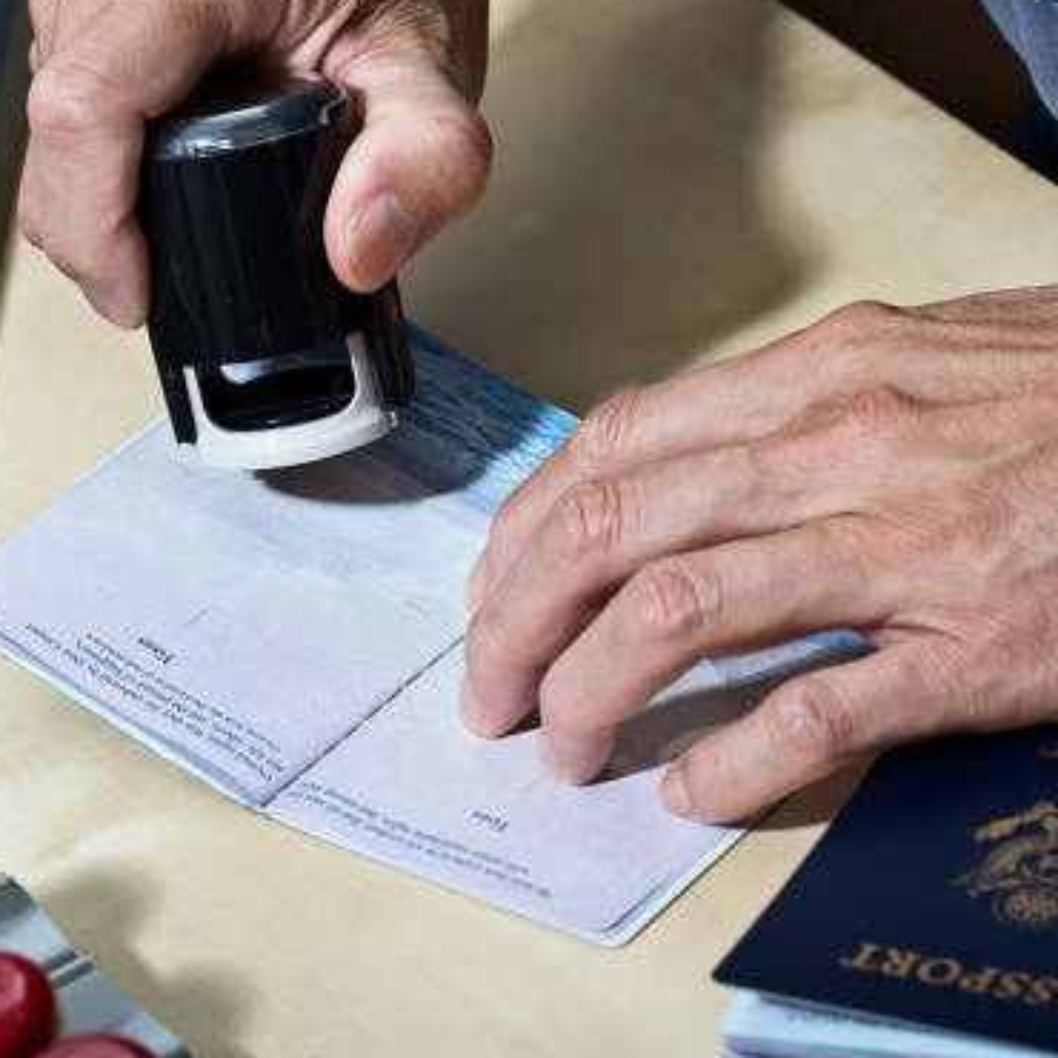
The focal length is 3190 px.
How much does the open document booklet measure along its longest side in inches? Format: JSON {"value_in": 6.4}
